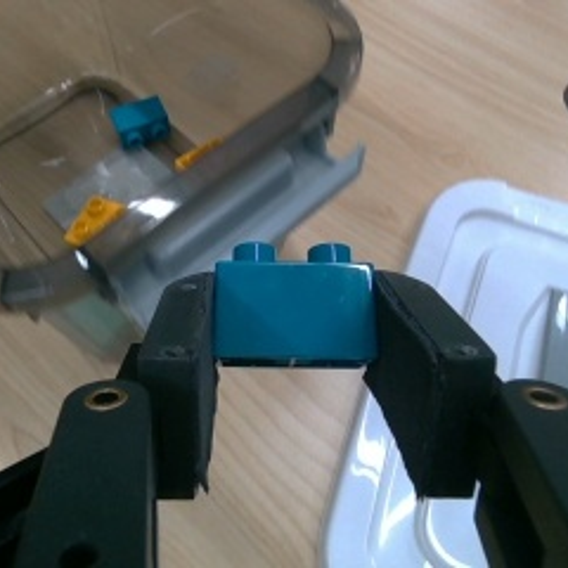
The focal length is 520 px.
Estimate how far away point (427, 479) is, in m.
0.076
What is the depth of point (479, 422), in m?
0.073
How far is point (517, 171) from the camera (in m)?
0.307
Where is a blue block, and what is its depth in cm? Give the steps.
Pixel: (292, 306)
Edge pixels: (294, 263), (294, 365)
Apparent size = 365 - 263 = 102 px
Actual size ≈ 1.9 cm
Distance = focal length · actual size / apparent size = 520 · 1.9 / 102 = 9.7 cm
